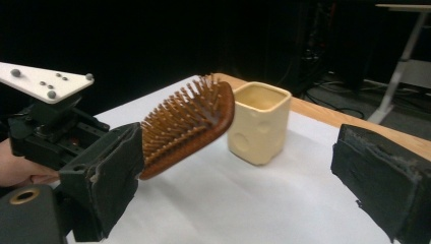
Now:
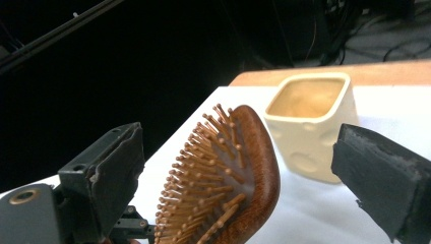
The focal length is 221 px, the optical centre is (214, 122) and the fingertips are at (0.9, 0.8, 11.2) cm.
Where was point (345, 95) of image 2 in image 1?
[284, 103]
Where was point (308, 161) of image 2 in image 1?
[244, 141]
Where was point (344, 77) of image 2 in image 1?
[287, 93]
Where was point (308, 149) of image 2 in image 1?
[247, 132]
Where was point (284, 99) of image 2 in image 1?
[244, 95]
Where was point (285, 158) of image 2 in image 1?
[228, 136]
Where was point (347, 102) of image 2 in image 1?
[283, 112]
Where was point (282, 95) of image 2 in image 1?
[244, 91]
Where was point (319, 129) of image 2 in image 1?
[260, 117]
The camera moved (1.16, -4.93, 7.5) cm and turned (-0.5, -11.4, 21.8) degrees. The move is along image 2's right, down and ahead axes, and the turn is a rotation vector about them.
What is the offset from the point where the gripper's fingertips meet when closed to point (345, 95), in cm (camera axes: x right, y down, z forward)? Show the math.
Same point in image 1: (284, 103)
Lens distortion: small
Corrected for the turn = (284, 103) rotated by (0.5, 11.4, -21.8) degrees = (321, 64)
Shift in y = 64 - 95 = -31 px
Pixels from centre = 64 - 122 = -58 px
Depth = (focal length * move down - pixels from centre * move ahead) / shift = (221 * (-4.93) - (-58) * 7.5) / (-31) = (-1089.53 - (-435)) / (-31) = -654.53 / (-31) = 21.1 cm
Right of the camera = (x - centre x) * depth / focal length = (345 - 214) * 21.1 / 221 = 12.5 cm
Down from the camera = (y - centre y) * depth / focal length = (95 - 122) * 21.1 / 221 = -2.6 cm
Offset = (right, down, depth) - fingertips = (12.5, -2.6, 21.1) - (0.9, 0.8, 11.2) = (11.6, -3.4, 9.9) cm
Is that point where the fingertips would close? no
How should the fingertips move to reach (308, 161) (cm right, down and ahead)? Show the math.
Same point in image 1: (244, 141)
Lens distortion: small
Corrected for the turn = (244, 141) rotated by (0.5, 11.4, -21.8) degrees = (294, 118)
Shift in y = 118 - 161 = -43 px
Pixels from centre = 118 - 122 = -4 px
Depth = (focal length * move down - pixels from centre * move ahead) / shift = (221 * (-4.93) - (-4) * 7.5) / (-43) = (-1089.53 - (-30)) / (-43) = -1059.53 / (-43) = 24.6 cm
Right of the camera = (x - centre x) * depth / focal length = (308 - 214) * 24.6 / 221 = 10.5 cm
Down from the camera = (y - centre y) * depth / focal length = (161 - 122) * 24.6 / 221 = 4.3 cm
Offset = (right, down, depth) - fingertips = (10.5, 4.3, 24.6) - (0.9, 0.8, 11.2) = (9.6, 3.5, 13.4) cm
Is that point where the fingertips would close? no
